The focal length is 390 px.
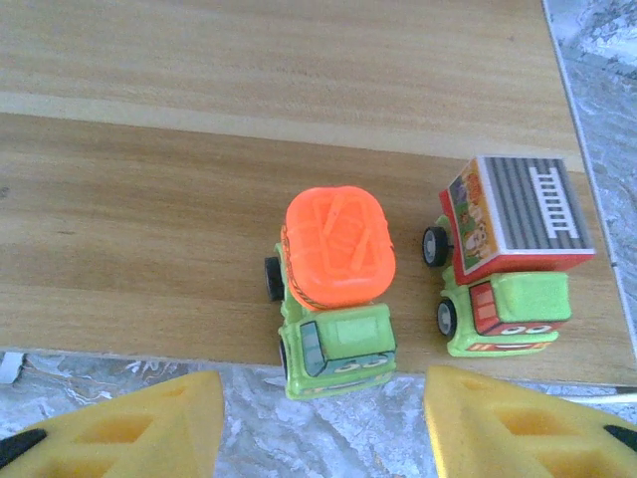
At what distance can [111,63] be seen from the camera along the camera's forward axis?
14.8 cm

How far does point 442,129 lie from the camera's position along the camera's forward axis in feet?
0.49

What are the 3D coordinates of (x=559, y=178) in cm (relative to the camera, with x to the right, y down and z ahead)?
(6.3, -1.6, 10.1)

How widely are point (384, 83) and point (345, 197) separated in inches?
3.36

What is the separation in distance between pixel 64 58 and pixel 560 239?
17.8 cm

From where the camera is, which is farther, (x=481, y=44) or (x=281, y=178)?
(x=481, y=44)

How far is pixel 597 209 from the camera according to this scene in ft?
0.47

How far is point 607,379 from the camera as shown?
0.12 metres

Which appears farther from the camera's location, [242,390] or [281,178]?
[242,390]

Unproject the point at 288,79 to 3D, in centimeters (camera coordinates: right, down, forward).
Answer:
(-1.3, -6.3, 15.3)

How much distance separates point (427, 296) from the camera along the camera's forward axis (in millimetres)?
122

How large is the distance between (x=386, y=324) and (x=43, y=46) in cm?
16.4

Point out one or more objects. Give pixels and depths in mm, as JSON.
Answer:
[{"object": "red-and-grey box", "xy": [513, 258], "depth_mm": 93}, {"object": "orange dome", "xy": [336, 289], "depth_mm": 87}, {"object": "white-framed shelf", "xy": [149, 199], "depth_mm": 127}]

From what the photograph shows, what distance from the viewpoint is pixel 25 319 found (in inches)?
4.28

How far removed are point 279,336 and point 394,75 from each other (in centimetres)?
11.4

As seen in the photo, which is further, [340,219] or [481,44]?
[481,44]

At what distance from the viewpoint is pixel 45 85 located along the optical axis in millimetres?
141

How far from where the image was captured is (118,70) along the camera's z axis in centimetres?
14.7
